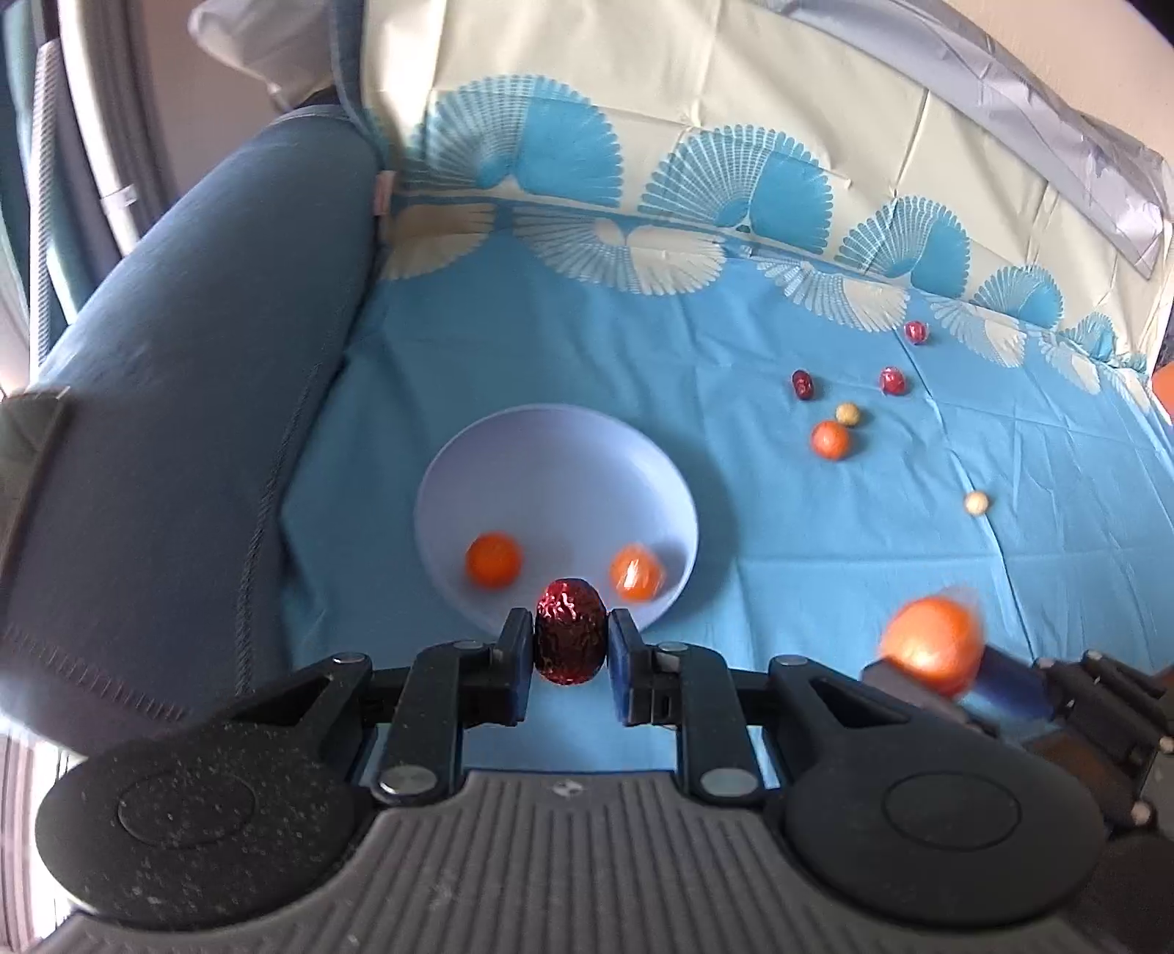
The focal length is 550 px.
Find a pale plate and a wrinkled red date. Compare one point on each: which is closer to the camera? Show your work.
Pale plate: at (557, 454), depth ≈ 42.1 cm
Wrinkled red date: at (570, 640), depth ≈ 13.4 cm
Compare the depths: 13.4 < 42.1
Closer to the camera: wrinkled red date
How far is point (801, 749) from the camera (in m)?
0.071
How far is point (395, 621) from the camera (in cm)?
32.9
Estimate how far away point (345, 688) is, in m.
0.082
